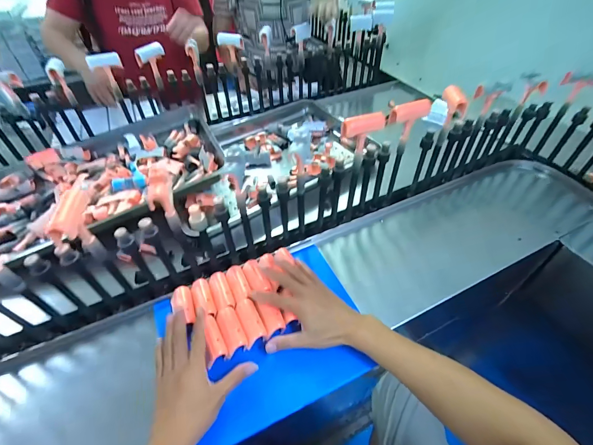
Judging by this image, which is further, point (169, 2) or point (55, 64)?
point (169, 2)

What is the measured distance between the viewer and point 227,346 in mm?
499

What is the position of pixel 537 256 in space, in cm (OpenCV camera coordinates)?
(57.4, 8.1, 72.4)

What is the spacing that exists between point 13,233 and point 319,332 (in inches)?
28.36

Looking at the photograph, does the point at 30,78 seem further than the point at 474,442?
Yes

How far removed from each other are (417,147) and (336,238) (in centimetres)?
27.6

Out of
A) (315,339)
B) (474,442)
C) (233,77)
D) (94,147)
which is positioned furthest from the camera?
(233,77)

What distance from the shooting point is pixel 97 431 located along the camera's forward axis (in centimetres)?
48.7

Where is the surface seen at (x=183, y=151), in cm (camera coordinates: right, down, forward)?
(-29.2, -18.5, 78.8)

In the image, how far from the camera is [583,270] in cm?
63.4

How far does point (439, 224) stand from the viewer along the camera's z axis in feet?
2.47

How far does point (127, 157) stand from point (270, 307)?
0.61m

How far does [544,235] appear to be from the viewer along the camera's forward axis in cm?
70.5

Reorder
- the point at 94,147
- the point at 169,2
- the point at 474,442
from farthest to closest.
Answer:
the point at 169,2 → the point at 94,147 → the point at 474,442

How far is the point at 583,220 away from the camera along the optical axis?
0.75 m

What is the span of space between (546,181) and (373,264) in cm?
55.2

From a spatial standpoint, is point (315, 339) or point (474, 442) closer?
point (474, 442)

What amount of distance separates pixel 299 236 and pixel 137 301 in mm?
342

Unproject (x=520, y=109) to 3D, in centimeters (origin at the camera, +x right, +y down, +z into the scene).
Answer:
(53.1, -26.9, 71.9)

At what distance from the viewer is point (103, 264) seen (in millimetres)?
477

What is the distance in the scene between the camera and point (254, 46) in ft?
4.06

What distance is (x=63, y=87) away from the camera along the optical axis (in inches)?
31.07

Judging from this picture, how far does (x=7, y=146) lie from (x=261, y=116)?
2.329 feet
